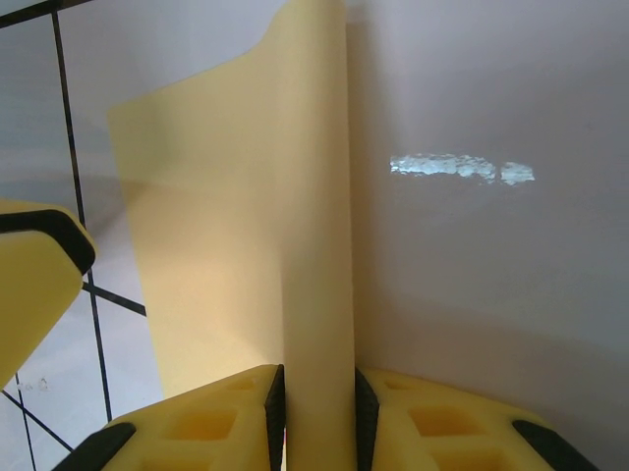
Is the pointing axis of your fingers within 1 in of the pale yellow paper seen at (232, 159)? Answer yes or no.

no

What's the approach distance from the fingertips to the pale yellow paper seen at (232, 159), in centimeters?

around 2.6 cm

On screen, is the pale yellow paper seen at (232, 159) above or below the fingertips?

above

